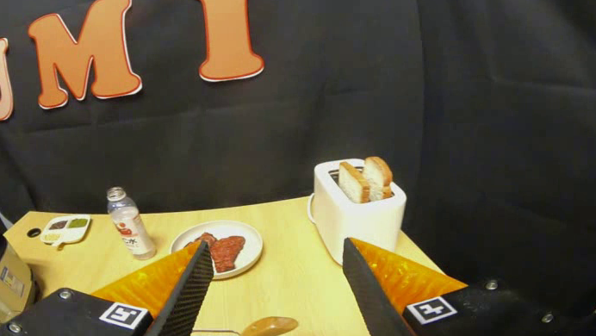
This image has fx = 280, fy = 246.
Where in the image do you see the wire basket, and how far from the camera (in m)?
Wire basket not visible

